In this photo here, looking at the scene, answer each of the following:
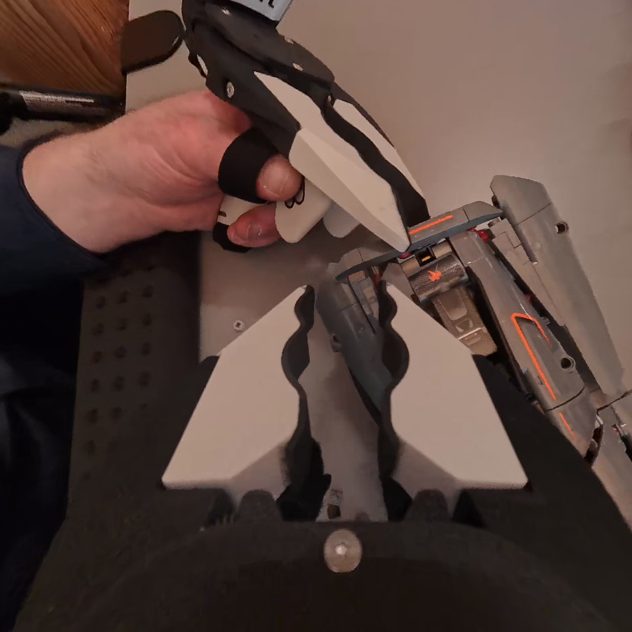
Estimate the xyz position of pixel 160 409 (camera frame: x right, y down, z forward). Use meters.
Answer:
(-0.035, 0.022, 0.079)

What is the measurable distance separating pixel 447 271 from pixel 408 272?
0.055ft

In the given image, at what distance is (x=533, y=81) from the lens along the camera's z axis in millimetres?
237

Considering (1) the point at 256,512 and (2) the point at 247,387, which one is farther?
(2) the point at 247,387

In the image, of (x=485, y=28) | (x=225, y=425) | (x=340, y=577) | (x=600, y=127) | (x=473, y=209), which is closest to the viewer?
(x=340, y=577)

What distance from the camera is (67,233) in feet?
0.810

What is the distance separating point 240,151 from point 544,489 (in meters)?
0.164

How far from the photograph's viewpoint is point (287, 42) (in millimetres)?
194

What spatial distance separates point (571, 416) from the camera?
4.75 inches

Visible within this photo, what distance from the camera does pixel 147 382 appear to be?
251 mm

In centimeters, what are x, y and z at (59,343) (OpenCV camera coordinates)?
(-24.1, 2.7, 34.1)

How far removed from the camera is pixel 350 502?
0.212 meters

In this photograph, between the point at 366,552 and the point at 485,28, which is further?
the point at 485,28

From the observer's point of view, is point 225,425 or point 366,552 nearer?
point 366,552

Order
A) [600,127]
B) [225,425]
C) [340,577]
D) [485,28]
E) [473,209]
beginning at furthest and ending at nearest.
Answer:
[485,28]
[600,127]
[473,209]
[225,425]
[340,577]

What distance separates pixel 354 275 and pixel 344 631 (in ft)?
0.423

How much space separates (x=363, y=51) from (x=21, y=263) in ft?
1.033

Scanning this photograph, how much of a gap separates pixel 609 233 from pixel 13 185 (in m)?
0.383

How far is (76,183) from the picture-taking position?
21.9cm

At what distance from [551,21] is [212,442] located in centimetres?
36.5

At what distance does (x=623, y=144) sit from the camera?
20.8 centimetres

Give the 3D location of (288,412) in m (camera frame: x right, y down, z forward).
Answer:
(-0.006, 0.022, 0.077)

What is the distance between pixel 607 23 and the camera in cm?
22.9
